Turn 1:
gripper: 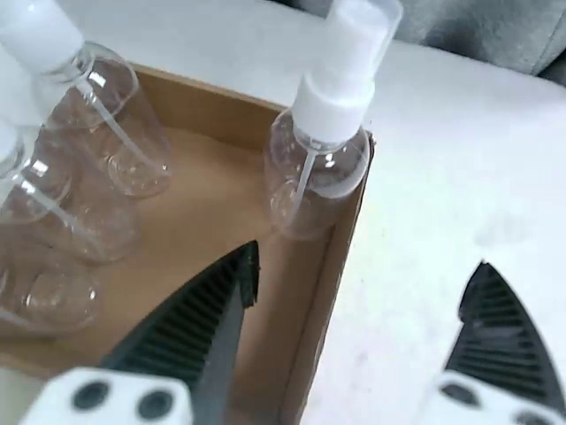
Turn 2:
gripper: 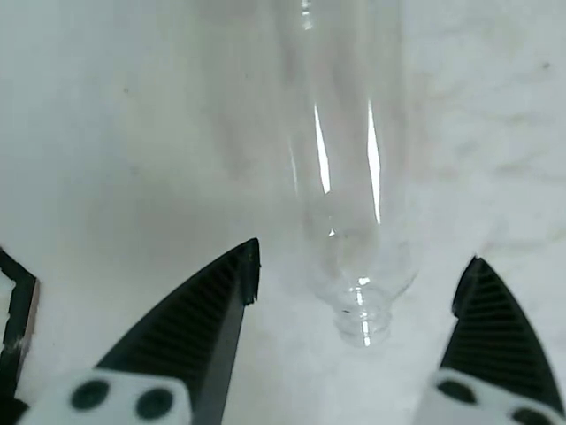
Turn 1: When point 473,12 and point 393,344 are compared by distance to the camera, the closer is point 393,344.
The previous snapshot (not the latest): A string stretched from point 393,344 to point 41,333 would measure 7.5 inches.
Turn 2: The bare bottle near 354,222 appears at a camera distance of 6.2 inches.
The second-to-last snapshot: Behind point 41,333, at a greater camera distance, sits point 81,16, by 3.8 inches.
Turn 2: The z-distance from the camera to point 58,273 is 6.6 inches.
